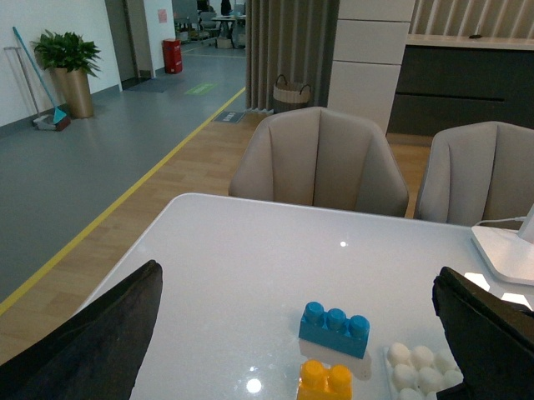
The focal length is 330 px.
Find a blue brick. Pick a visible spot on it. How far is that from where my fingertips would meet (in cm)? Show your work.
Where the fingertips would meet: pixel (295, 274), depth ≈ 10.2 cm
Blue brick: pixel (329, 329), depth ≈ 45.2 cm
Forward = object depth − fingertip depth = 45.2 − 10.2 = 35.0 cm
Right of the fingertips ≈ 7.7 cm
Down from the fingertips ≈ 14.9 cm
Distance = √(forward² + right² + down²) = √(35.0² + 7.7² + 14.9²) = 38.8 cm
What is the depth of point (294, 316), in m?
0.527
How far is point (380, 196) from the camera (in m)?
0.832
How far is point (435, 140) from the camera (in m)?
0.810
